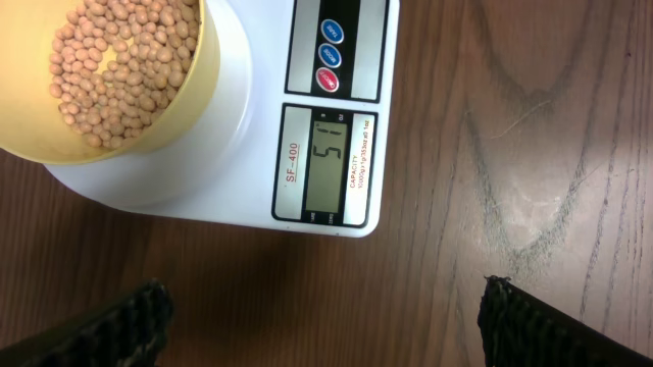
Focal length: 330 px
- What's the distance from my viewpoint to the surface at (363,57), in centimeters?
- It's about 19.9 centimeters away.
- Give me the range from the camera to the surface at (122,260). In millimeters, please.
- Close to 222 millimeters.
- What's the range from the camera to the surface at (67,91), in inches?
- Its depth is about 7.1 inches.
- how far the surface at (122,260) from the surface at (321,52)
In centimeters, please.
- approx 19.0 centimeters
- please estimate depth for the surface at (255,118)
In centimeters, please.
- The surface at (255,118) sits about 19.5 centimeters away.
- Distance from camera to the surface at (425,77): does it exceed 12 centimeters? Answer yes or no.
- yes
